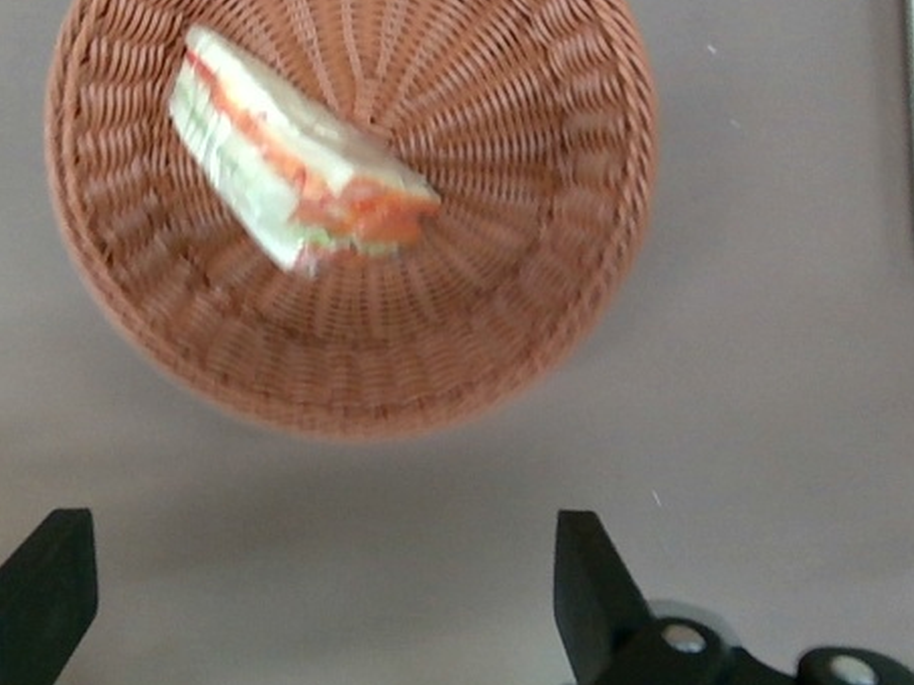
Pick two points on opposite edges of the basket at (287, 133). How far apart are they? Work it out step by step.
Actual size ≈ 28.8 cm
Endpoints: (47, 133), (654, 133)
Size in the image = 654 − 47 = 607 px
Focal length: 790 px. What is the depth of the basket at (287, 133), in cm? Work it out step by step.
Distance from the camera = focal length × actual size / size in the image = 790 × 28.8 / 607 = 37.5 cm
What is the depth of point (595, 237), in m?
0.398
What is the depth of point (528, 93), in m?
0.407
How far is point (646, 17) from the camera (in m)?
0.408
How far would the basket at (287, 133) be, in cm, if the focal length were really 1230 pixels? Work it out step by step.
Distance from the camera = focal length × actual size / size in the image = 1230 × 28.8 / 607 = 58.4 cm
